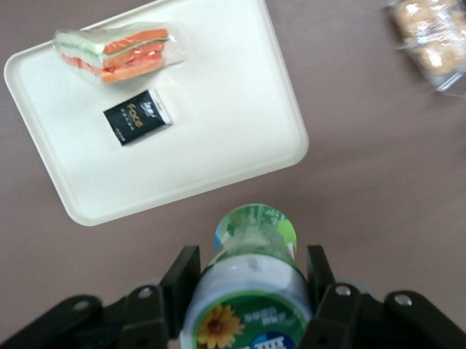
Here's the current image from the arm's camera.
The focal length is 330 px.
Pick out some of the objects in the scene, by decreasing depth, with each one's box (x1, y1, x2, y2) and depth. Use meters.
small black packet: [104, 89, 172, 145]; 0.436 m
wrapped sandwich: [53, 23, 185, 83]; 0.373 m
clear plastic container: [180, 205, 312, 349]; 0.122 m

